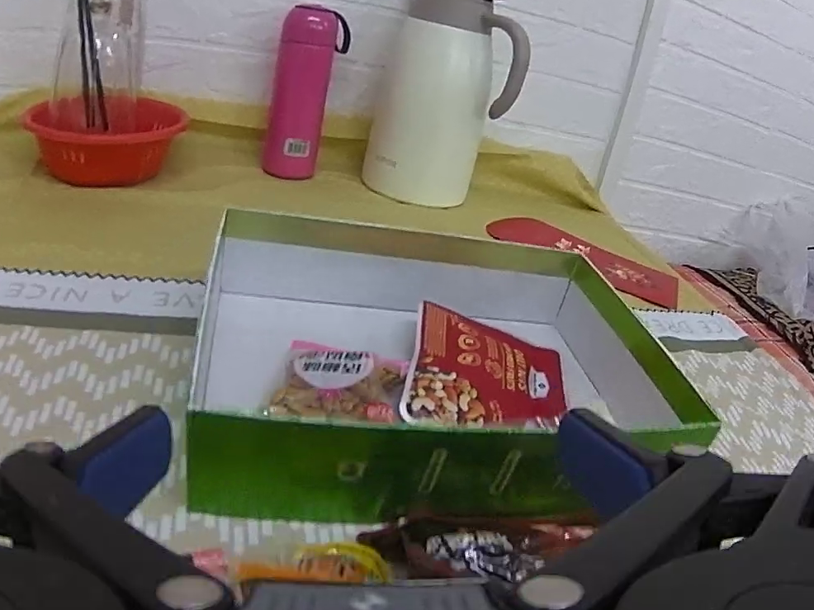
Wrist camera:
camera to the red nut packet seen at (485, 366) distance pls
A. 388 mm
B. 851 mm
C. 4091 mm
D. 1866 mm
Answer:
A
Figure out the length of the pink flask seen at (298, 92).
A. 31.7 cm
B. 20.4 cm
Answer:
B
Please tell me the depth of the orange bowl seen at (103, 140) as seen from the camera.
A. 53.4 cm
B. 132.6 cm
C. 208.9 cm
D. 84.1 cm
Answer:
A
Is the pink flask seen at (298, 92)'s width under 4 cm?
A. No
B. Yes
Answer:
A
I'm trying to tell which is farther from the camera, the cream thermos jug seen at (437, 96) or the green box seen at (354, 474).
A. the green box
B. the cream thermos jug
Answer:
B
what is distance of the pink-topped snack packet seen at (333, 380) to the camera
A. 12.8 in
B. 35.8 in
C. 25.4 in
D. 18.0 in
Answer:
A
